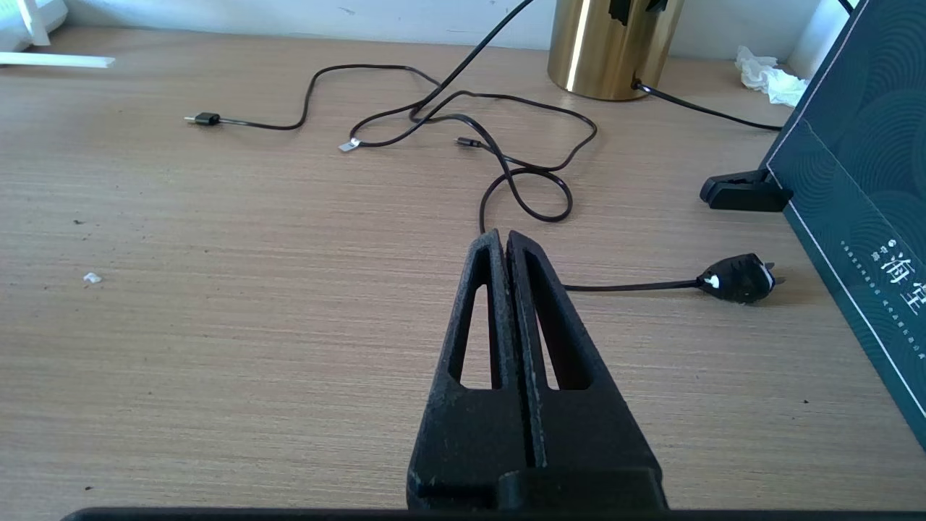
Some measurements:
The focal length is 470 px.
Q: Give an estimate of the overall length of the black plug located at column 738, row 279. Answer in millimeters. Reply in plain English.
A: Probably 50 mm.
Q: how wide the black plug located at column 738, row 279 is? Answer in millimeters. Reply in plain English.
A: 31 mm or so.
Q: Can you tell how far the black plug located at column 738, row 279 is from the camera? Answer in millimeters. Reply in plain English.
A: About 306 mm.
